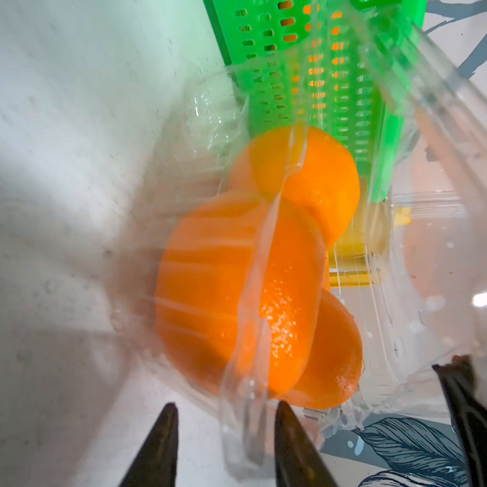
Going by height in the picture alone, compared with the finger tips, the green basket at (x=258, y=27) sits higher.
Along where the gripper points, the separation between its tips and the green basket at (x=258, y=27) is 14.5 cm.
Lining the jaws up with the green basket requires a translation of 2.0 cm to the right and 12.1 cm up.
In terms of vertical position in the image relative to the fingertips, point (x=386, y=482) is further down.
